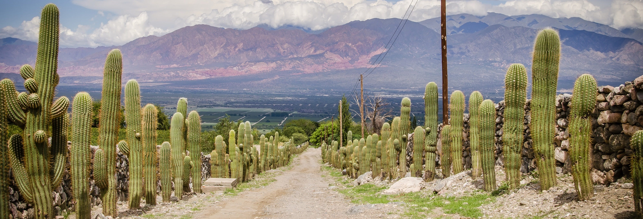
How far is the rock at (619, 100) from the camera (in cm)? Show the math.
Edges: (611, 100), (629, 99)
Real span ≈ 30.5 cm
Span in the image = √((629 - 611)² + (100 - 99)²) = 18 px
Focal length ≈ 430 px
Distance = focal length · real span / span in the image = 430 · 30.5 / 18 = 728.6 cm
